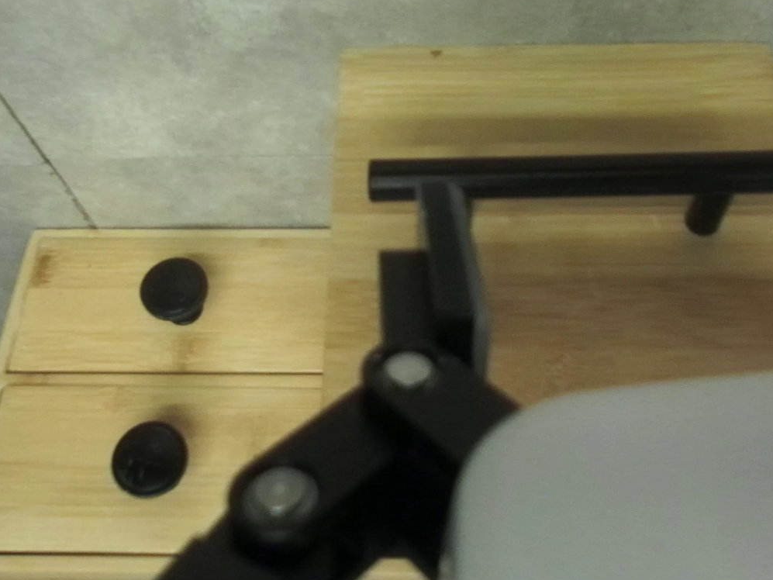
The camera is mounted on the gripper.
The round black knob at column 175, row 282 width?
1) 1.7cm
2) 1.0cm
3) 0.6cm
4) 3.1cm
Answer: 4
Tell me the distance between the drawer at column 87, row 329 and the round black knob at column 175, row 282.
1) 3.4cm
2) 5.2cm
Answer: 2
